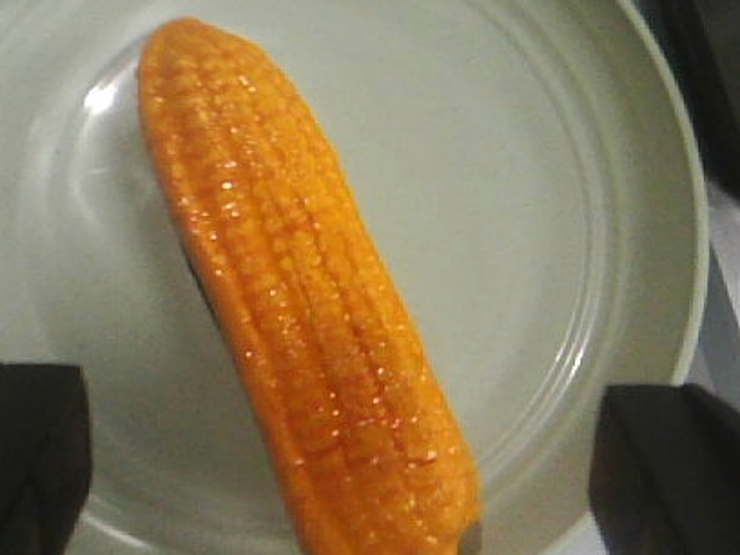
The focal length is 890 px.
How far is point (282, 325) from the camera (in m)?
0.186
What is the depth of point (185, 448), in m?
0.210
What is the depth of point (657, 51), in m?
0.232
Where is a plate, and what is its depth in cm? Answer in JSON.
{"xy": [488, 87], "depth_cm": 24.9}
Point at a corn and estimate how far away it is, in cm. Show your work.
Position in the image: (360, 430)
Edge pixels: (224, 335), (384, 272)
Span in pixels = √((384 - 224)² + (335 - 272)²) = 172 px
True span ≈ 3.7 cm
Depth = focal length · true span / span in pixels = 890 · 3.7 / 172 = 19.1 cm
